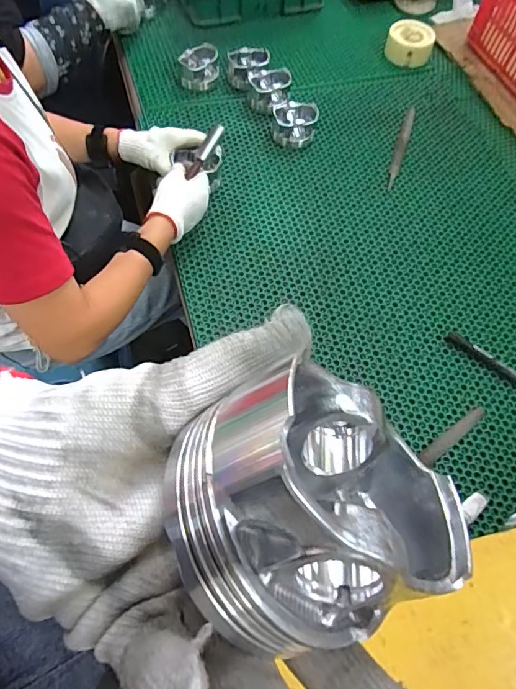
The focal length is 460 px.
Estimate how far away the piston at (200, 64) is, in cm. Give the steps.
Edges: (202, 43), (202, 92)
True span parallel to the image plane ≈ 9.9 cm
Apparent span = 92 − 43 = 49 px
Distance = focal length × true span / apparent span = 460 × 9.9 / 49 = 92.9 cm
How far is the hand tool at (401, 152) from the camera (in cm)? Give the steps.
Edges: (413, 106), (387, 190)
True span parallel to the image plane ≈ 16.7 cm
Apparent span = √((413 − 387)² + (190 − 106)²) = 88 px
Distance = focal length × true span / apparent span = 460 × 16.7 / 88 = 87.3 cm
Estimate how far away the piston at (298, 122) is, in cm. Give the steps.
Edges: (292, 100), (292, 149)
True span parallel to the image plane ≈ 9.1 cm
Apparent span = 149 − 100 = 49 px
Distance = focal length × true span / apparent span = 460 × 9.1 / 49 = 85.4 cm
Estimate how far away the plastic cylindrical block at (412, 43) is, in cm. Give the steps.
Edges: (385, 43), (434, 43)
True span parallel to the image plane ≈ 10.7 cm
Apparent span = 434 − 385 = 49 px
Distance = focal length × true span / apparent span = 460 × 10.7 / 49 = 100.4 cm
